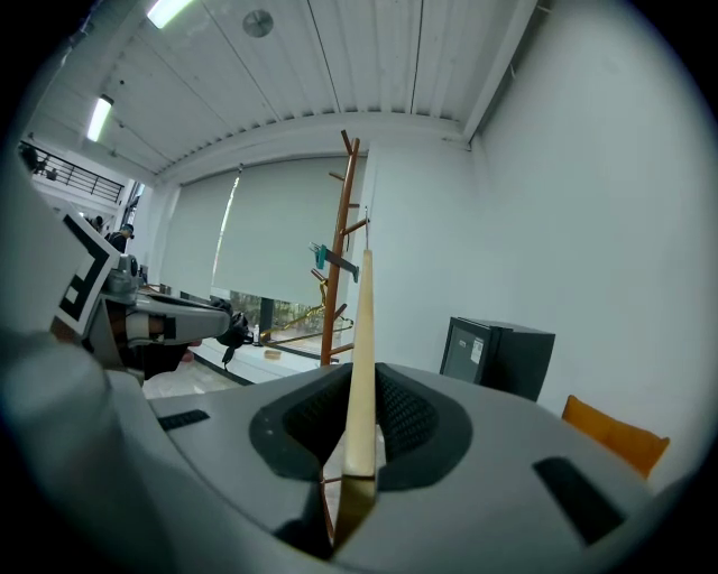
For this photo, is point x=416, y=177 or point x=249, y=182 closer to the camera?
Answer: point x=416, y=177
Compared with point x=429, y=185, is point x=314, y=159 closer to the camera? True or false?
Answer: false
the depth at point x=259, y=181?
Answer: 5.7 ft
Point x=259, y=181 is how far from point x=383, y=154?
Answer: 5.0 ft
